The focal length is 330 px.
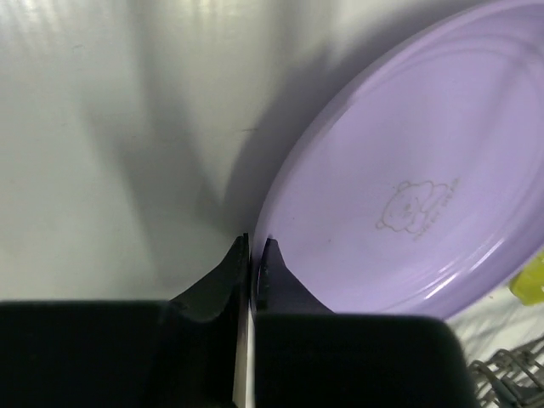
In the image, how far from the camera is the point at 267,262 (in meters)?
0.11

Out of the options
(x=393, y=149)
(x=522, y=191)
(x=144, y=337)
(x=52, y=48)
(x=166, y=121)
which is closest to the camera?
(x=144, y=337)

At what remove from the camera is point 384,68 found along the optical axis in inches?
4.71

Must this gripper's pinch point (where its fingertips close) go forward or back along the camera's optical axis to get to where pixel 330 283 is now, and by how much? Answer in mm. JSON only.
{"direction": "forward", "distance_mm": 39}

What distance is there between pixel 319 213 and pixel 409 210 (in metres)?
0.06

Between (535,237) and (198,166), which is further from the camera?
(535,237)

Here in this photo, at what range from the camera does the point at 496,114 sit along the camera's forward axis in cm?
15.5

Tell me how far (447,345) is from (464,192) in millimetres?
180

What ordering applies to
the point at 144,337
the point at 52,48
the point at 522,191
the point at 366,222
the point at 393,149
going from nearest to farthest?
the point at 144,337, the point at 52,48, the point at 393,149, the point at 366,222, the point at 522,191

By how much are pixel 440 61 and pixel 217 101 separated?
0.09 m

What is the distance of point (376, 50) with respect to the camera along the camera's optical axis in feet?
0.40

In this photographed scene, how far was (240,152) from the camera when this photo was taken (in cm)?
12.7

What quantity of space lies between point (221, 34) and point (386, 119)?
73 mm

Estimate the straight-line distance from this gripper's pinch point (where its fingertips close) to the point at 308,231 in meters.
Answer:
0.03

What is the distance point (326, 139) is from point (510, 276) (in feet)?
0.60

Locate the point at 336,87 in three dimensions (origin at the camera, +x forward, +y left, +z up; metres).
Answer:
(0.124, -0.025, 0.045)

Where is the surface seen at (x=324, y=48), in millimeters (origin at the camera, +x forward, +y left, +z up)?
(114, -18, 55)

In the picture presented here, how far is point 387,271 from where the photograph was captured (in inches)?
8.08

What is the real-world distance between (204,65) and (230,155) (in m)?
0.03

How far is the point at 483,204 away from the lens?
0.20 meters

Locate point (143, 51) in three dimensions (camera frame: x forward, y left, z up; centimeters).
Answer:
(9.7, 3.7, 4.6)

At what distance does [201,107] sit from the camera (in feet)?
0.37

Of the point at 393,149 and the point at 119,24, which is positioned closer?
the point at 119,24

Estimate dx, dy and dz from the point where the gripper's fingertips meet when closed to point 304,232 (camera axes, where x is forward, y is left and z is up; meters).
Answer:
(0.007, -0.022, 0.005)

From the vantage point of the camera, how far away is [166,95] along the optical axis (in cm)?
10.6

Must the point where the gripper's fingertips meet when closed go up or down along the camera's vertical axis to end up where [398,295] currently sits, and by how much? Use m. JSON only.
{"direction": "down", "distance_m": 0.042}

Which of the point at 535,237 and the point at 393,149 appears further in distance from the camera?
the point at 535,237
